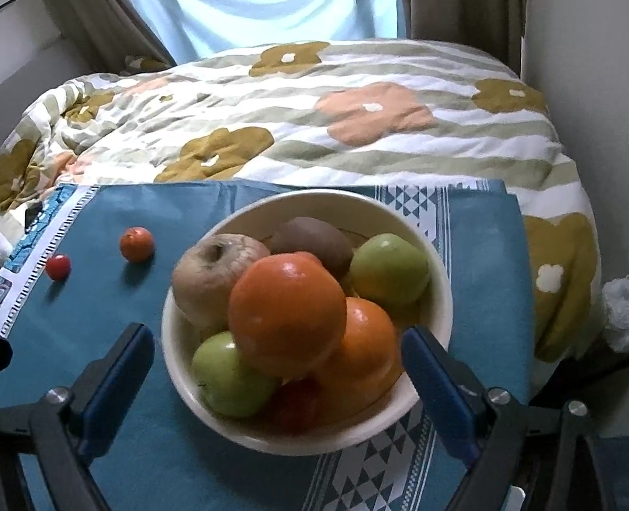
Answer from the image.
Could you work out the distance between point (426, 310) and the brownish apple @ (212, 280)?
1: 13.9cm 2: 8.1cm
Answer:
1
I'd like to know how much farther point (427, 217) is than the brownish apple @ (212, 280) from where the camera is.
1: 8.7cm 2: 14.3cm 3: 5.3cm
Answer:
1
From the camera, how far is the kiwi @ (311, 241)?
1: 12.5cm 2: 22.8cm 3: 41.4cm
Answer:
2
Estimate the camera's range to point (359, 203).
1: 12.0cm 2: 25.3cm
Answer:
2
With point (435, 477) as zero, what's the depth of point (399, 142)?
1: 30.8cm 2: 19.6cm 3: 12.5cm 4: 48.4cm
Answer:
4
